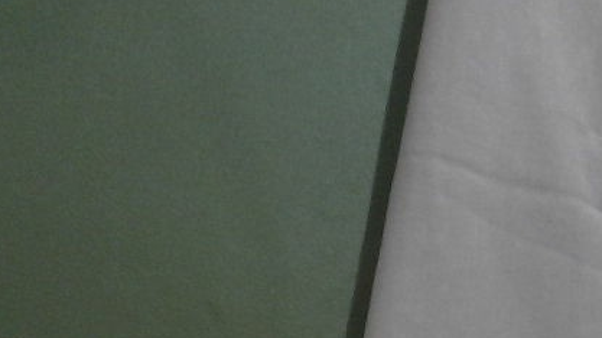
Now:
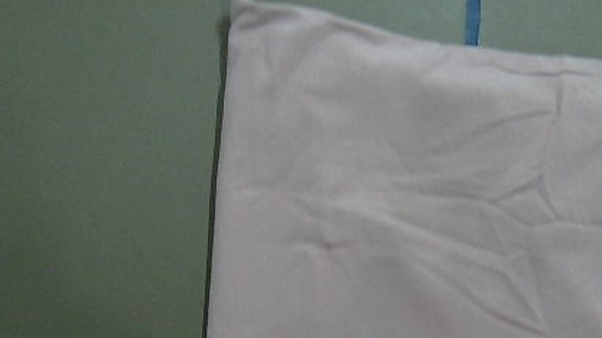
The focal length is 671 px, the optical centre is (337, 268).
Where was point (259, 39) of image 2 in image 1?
out of view
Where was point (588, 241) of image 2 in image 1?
out of view
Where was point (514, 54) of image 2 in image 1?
out of view
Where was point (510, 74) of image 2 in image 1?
out of view
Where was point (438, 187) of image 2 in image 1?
out of view
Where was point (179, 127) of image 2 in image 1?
out of view
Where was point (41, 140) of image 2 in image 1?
out of view
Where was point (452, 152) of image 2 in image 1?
out of view
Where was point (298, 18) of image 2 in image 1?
out of view
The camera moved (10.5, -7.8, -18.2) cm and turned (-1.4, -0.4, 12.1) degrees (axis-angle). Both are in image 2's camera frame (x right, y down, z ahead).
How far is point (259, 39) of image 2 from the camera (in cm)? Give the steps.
Same point in image 1: out of view, so can't triangulate
Depth ≈ 38.5 cm
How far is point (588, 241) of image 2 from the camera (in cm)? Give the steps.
Same point in image 1: out of view, so can't triangulate
Depth ≈ 41.7 cm
